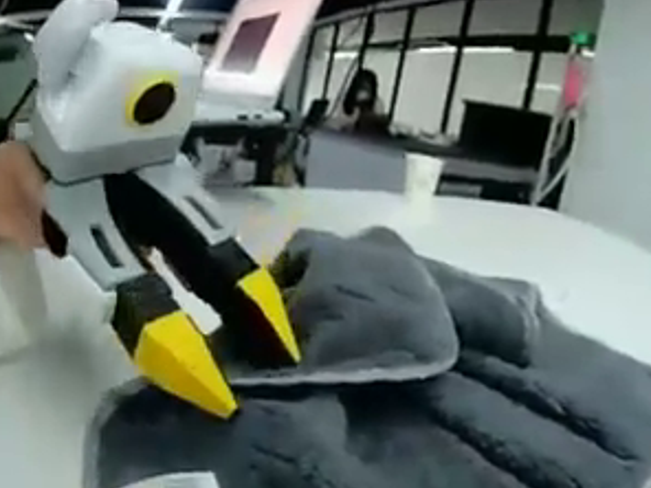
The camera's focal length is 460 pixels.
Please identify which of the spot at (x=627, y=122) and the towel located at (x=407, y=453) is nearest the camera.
towel located at (x=407, y=453)
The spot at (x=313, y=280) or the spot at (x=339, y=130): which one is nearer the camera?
spot at (x=313, y=280)
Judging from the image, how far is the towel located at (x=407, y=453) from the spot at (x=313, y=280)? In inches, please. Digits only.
4.2
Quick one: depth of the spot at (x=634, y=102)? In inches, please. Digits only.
88.2
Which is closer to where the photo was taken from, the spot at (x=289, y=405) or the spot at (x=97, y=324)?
spot at (x=289, y=405)
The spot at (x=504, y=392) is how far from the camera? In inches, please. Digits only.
8.8
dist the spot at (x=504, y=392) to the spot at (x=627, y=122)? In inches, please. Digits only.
109.2
